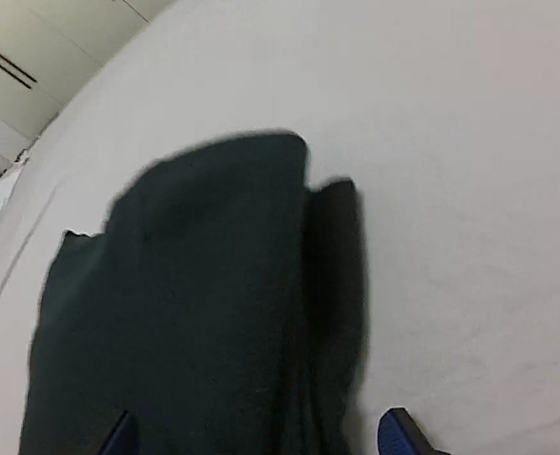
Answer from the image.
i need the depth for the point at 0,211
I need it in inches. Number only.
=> 44.6
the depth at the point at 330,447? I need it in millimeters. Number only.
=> 137
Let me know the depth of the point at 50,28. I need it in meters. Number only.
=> 1.580
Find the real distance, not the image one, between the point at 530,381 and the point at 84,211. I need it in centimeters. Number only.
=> 52.1
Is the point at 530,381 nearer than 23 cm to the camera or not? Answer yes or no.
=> yes
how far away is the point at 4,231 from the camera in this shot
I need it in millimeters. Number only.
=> 881
